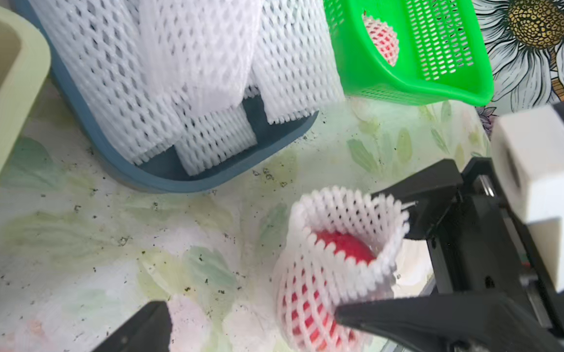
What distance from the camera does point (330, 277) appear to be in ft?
0.574

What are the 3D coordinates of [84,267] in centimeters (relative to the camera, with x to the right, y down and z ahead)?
(-11.0, 4.7, 21.7)

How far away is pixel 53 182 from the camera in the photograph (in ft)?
0.710

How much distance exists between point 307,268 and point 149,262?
0.110 m

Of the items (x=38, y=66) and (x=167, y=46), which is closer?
(x=38, y=66)

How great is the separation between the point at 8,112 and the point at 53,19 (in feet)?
0.254

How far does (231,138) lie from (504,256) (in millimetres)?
185

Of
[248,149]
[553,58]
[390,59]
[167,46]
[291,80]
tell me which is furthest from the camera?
[553,58]

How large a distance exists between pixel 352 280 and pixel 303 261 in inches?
1.11

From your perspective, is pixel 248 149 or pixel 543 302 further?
pixel 248 149

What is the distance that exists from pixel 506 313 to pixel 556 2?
25.14 inches

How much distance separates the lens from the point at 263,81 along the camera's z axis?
0.228m

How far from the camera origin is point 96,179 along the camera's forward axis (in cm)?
22.8

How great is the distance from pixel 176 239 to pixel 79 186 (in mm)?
64

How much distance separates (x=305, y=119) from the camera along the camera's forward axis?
0.801ft

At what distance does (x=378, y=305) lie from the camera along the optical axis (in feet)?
0.538

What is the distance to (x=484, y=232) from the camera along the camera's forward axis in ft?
0.553

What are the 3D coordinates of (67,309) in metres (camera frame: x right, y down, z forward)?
(-0.114, 0.066, 0.210)

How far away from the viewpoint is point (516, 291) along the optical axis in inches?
5.85

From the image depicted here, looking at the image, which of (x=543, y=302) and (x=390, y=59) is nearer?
(x=543, y=302)

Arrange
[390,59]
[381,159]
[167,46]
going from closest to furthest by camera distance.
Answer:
[167,46] → [390,59] → [381,159]

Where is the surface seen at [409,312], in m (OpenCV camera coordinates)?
(0.061, 0.061, 0.157)

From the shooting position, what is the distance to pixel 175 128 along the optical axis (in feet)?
0.687
